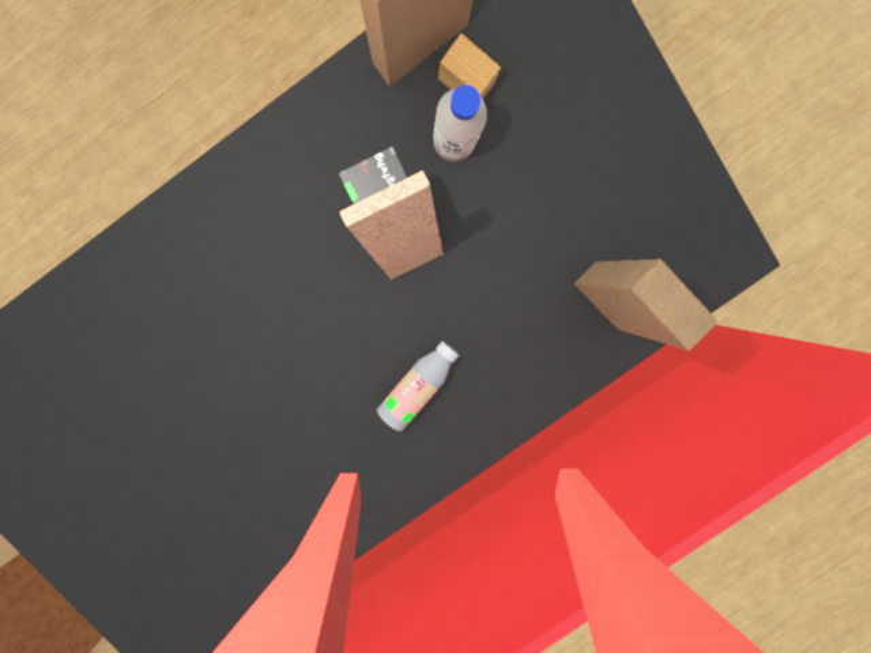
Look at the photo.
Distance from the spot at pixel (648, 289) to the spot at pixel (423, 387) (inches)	11.3 in
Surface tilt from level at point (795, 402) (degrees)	90°
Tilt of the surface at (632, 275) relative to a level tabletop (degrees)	90°
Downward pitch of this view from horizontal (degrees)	82°
